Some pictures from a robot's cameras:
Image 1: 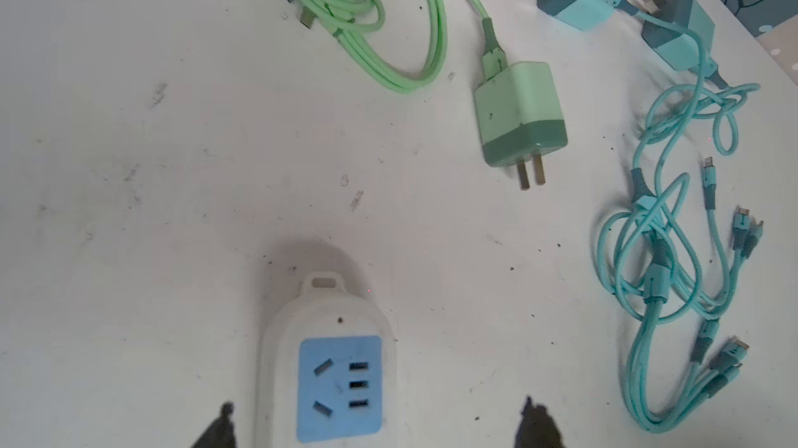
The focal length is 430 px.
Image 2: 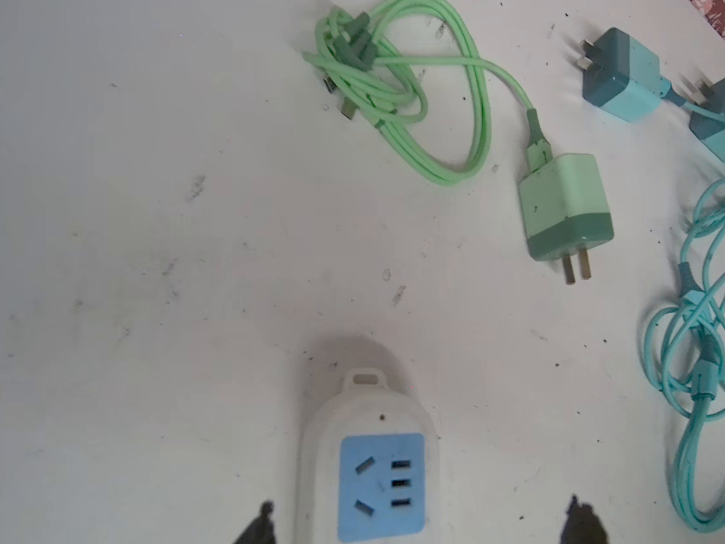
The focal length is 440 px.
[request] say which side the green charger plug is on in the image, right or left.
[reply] right
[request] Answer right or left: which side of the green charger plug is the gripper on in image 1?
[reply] left
